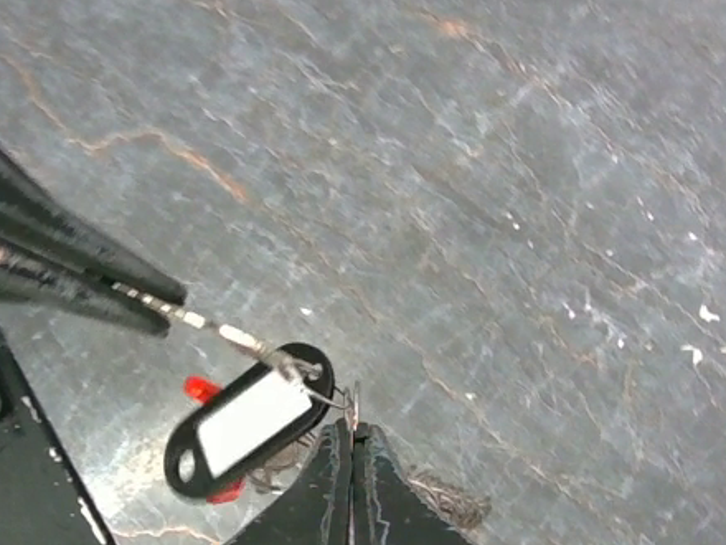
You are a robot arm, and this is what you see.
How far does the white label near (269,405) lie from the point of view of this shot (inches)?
6.3 inches
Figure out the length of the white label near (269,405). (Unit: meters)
0.027 meters
